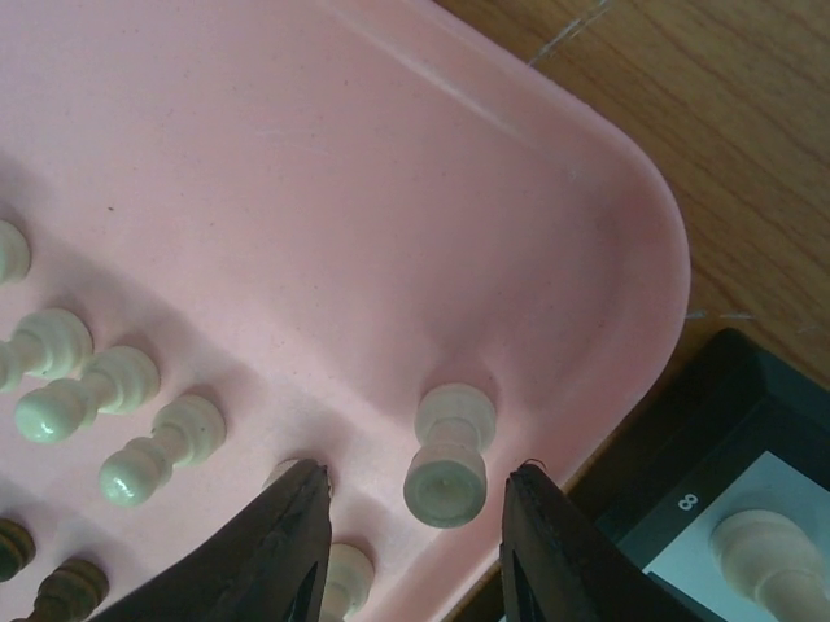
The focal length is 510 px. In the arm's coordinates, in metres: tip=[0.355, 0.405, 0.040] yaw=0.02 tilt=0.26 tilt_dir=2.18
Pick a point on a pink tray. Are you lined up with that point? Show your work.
Pink tray: pixel (339, 210)
Where the gripper would land: (421, 490)
Gap right in the image ≈ -0.020 m
Gap up in the image ≈ 0.051 m
Image right, in the arm's axes = (cos(yaw), sin(yaw)) = (cos(0.02), sin(0.02)) = (1.000, 0.020)
Image up, in the arm's axes = (-sin(yaw), cos(yaw)) = (-0.020, 1.000)
Move = gap right · image right + gap up · image up = -0.020 · (1.000, 0.020) + 0.051 · (-0.020, 1.000) = (-0.021, 0.051) m
Target = tip + move = (0.355, 0.405) + (-0.021, 0.051) = (0.334, 0.456) m
Length of the move = √((-0.021)² + 0.051²) = 0.055 m
Lined up (within 0.02 m)? 0.055 ≥ 0.02, so no
